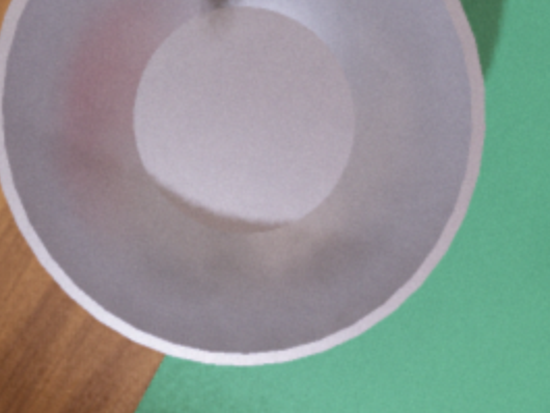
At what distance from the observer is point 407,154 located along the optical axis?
19.4 centimetres

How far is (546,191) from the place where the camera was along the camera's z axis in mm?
211

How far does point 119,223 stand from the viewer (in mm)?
200

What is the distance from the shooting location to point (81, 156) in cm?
19.6

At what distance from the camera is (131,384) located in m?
0.23
